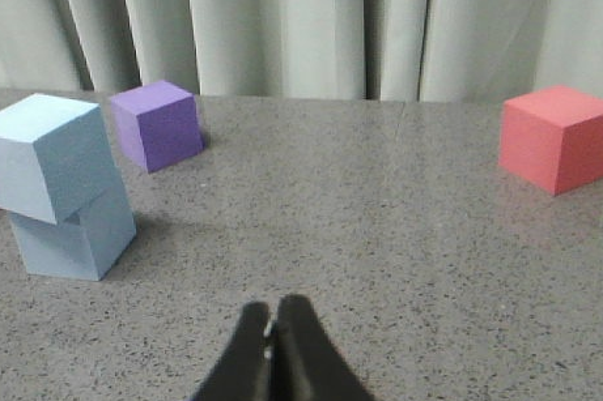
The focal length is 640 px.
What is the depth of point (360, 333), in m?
0.393
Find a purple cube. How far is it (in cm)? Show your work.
Location: (157, 128)
Edges: (117, 137), (196, 114)
Span in pixels = sqrt((196 - 117)^2 + (137 - 114)^2) = 82 px
Actual span ≈ 8.0 cm
Distance = focal length * actual span / span in pixels = 640 * 8.0 / 82 = 62.4 cm
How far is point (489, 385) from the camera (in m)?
0.351
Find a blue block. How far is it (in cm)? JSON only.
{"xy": [45, 157], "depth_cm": 40.1}
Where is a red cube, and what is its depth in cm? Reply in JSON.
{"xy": [559, 128], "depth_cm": 48.2}
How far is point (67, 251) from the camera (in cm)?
45.6
